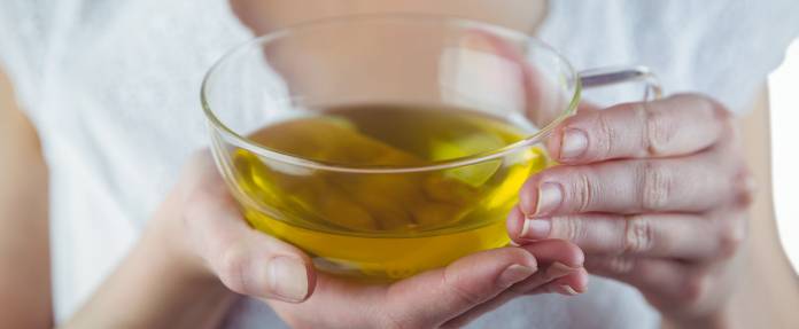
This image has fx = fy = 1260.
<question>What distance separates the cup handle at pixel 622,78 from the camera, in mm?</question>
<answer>386 mm</answer>
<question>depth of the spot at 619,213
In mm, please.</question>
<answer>384 mm</answer>
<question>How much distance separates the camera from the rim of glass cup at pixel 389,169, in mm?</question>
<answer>316 mm</answer>
